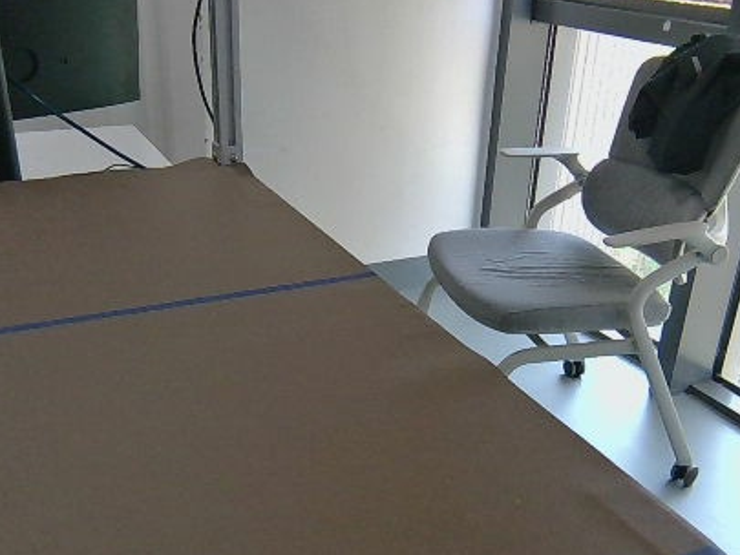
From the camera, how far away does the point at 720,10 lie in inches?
86.63

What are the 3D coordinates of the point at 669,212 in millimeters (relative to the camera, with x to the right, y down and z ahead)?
(653, -140, 1884)

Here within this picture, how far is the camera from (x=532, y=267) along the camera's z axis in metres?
1.923

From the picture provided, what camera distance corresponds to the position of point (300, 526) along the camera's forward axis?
1.430 ft

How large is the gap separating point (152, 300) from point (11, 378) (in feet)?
0.501

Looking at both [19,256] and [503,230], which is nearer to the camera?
[19,256]

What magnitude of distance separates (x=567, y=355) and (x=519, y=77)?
4.429ft

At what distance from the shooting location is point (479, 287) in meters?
1.810

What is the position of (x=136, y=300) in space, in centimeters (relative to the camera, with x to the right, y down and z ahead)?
(-19.3, 1.9, 69.1)

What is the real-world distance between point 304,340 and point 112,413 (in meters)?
0.161

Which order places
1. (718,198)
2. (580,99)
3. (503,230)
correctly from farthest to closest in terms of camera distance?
(580,99) > (503,230) > (718,198)

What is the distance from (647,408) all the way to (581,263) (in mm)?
551

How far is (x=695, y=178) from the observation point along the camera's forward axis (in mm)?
1858

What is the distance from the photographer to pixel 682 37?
2.302m

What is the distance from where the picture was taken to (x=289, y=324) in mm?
661

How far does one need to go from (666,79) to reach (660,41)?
1.654 ft

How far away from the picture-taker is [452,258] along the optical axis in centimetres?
196.3

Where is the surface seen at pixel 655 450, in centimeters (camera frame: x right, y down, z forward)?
(70.1, 42.6, 208.0)

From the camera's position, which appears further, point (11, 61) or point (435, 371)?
point (11, 61)

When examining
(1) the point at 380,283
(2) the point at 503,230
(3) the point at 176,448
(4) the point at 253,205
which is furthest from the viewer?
(2) the point at 503,230

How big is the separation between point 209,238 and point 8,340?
0.841 ft

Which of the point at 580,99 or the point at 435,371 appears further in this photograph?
the point at 580,99

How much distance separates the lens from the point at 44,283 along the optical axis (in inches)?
28.10
